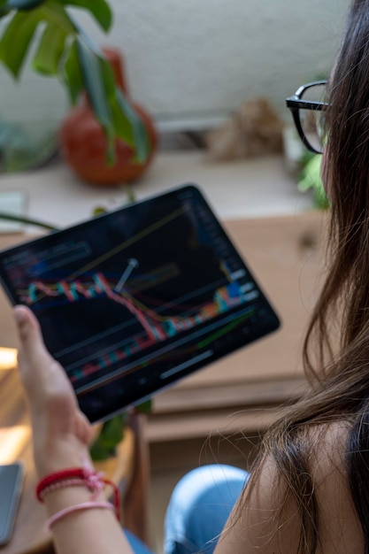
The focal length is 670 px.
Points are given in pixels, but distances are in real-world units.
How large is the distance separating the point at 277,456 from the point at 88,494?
0.24 metres

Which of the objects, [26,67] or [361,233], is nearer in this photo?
[361,233]

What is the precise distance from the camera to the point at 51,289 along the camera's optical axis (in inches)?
24.8

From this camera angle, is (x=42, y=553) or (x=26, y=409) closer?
(x=42, y=553)

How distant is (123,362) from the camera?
0.63 meters

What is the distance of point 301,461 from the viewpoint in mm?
417

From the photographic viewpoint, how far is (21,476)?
2.19ft

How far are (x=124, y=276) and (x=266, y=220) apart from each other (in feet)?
2.22

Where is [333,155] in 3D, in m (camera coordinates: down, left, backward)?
(-0.08, -0.10, -0.47)

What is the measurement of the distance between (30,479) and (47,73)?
49 centimetres

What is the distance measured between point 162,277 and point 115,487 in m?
0.22

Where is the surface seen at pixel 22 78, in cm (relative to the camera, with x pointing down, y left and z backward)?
(-44, 36, -148)

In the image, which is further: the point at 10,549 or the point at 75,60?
the point at 75,60

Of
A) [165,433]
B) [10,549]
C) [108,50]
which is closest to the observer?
[10,549]

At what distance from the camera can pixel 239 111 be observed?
58.2 inches

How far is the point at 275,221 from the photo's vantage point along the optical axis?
4.22ft

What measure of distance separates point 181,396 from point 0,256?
563 mm

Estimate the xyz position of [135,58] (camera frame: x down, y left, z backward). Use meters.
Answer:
(-0.48, 0.11, -1.46)

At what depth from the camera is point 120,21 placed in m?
1.41

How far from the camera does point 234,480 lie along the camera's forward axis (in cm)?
74

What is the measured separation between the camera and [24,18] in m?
0.76

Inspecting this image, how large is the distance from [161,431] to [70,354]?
0.53 meters

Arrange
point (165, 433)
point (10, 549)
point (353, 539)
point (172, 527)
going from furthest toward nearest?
point (165, 433) > point (172, 527) > point (10, 549) > point (353, 539)
